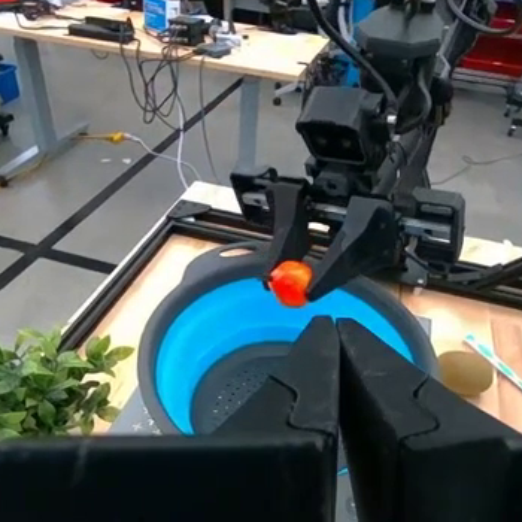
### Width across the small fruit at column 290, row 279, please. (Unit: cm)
2.5

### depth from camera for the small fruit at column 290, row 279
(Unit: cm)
31.4

